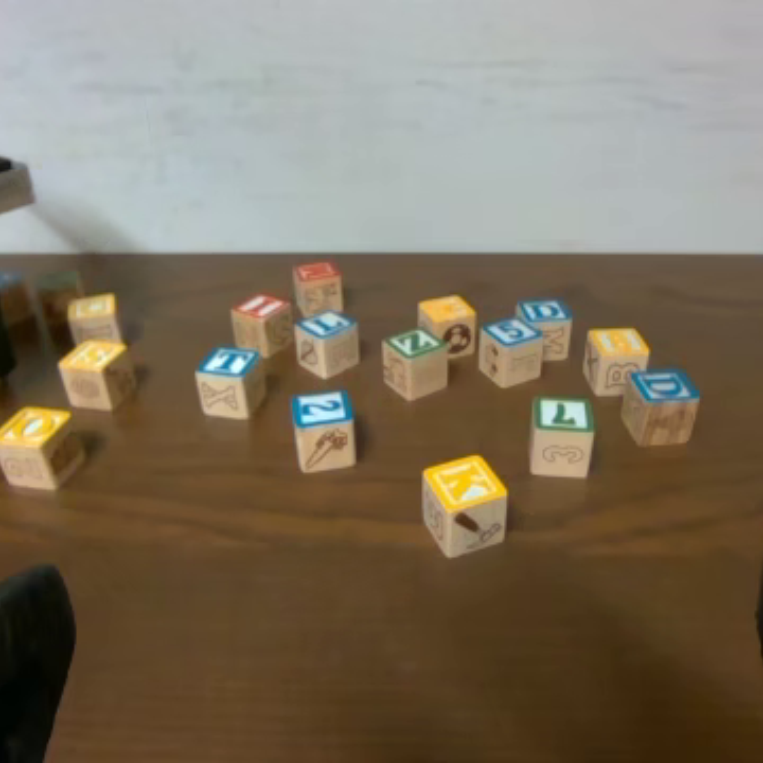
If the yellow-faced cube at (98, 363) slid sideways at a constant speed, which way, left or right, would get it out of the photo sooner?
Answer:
left
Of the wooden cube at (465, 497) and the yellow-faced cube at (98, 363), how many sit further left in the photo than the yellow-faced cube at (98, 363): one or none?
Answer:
none
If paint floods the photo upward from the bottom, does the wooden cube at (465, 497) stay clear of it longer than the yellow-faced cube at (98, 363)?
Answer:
no
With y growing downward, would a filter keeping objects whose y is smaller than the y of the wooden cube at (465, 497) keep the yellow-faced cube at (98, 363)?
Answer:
yes
